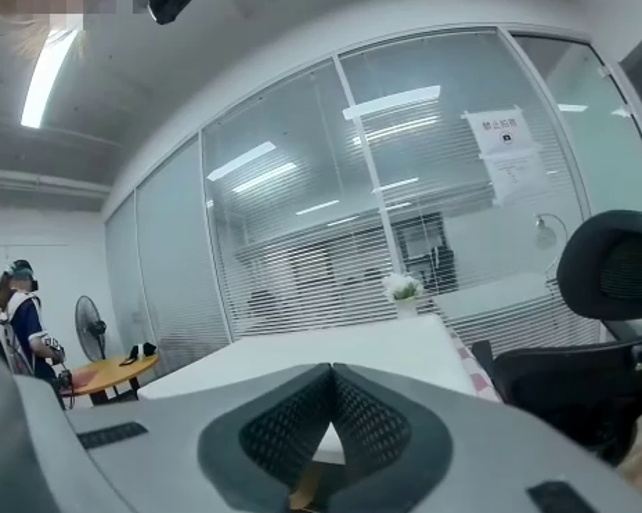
pixel (205, 116) depth estimate ... 1368 mm.
nearer the camera, pixel (245, 83) or pixel (238, 364) ... Pixel (238, 364).
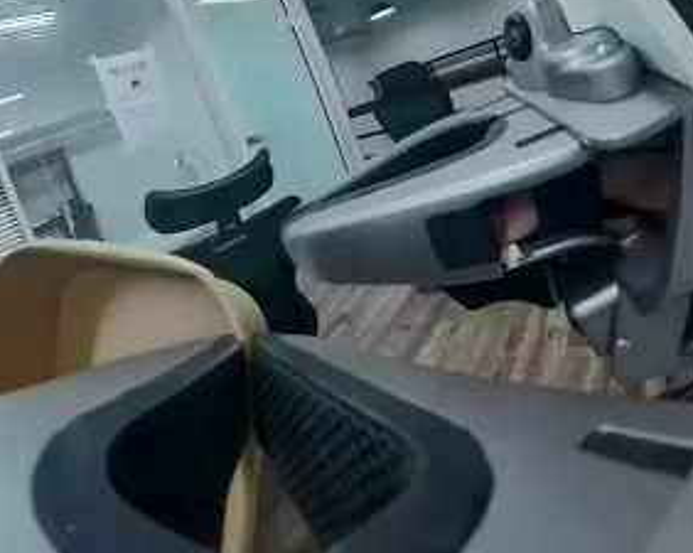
pixel (97, 52) depth estimate ... 1143 mm.
nearer the camera, pixel (482, 173) or pixel (121, 47) ... Pixel (482, 173).
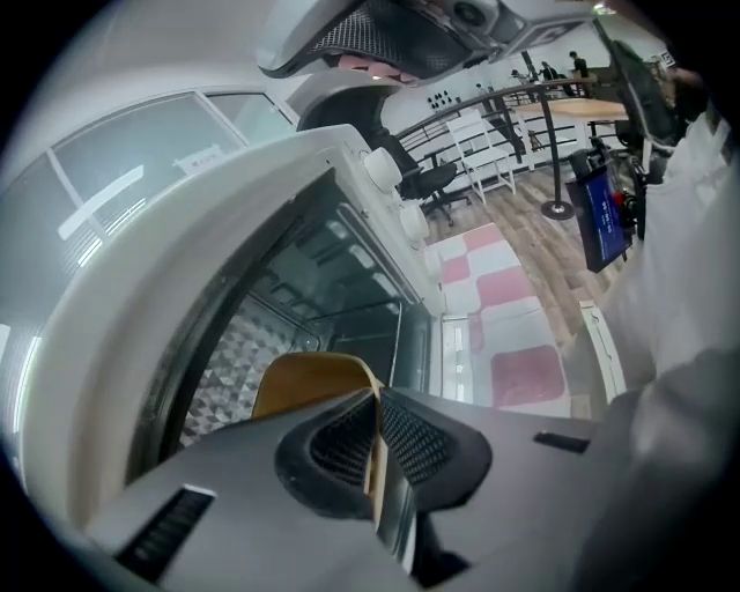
pixel (413, 370) depth estimate ... 224 mm.
nearer the camera, pixel (507, 272) or pixel (489, 206) ... Pixel (507, 272).
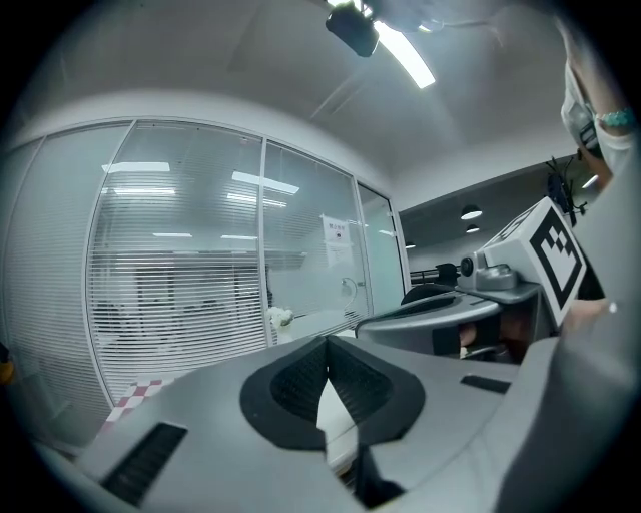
pixel (239, 339) depth estimate ... 734 mm.
nearer the camera, pixel (223, 293) or pixel (357, 139) ... Pixel (223, 293).
